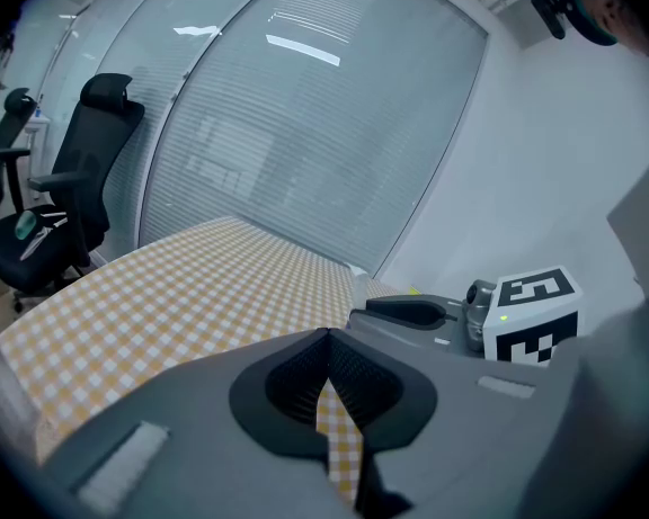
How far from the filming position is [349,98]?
1.451ft

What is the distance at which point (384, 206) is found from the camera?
0.590 metres

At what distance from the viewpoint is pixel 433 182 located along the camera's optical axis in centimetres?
55.0

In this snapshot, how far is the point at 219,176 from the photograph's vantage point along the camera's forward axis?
51.5 cm

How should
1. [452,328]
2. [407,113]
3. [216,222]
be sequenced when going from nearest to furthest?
1. [452,328]
2. [216,222]
3. [407,113]

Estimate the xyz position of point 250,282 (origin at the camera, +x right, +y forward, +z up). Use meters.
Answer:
(-0.131, 0.287, -0.041)

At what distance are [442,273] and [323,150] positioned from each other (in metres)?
0.699

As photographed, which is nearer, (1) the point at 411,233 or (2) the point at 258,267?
(2) the point at 258,267

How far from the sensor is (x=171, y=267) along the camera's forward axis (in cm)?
20.7

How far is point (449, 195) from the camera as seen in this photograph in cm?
55.5

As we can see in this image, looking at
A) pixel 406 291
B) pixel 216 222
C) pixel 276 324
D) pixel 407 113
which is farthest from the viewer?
pixel 406 291

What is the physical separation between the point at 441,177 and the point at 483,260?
1.153 ft

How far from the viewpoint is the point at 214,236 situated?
35.1cm

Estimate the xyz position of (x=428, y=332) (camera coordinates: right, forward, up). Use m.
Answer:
(0.084, 0.120, -0.060)

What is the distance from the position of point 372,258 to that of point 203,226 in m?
0.576

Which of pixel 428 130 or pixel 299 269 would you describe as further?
pixel 428 130

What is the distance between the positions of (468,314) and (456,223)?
674 millimetres

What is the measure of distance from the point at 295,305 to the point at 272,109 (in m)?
0.622

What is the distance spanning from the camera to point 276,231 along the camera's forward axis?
603mm

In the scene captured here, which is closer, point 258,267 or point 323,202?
point 258,267

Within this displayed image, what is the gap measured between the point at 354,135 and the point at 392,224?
353 millimetres

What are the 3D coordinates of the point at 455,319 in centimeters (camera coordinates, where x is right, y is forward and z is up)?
(12.0, 13.0, -5.6)

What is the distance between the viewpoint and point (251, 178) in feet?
1.735
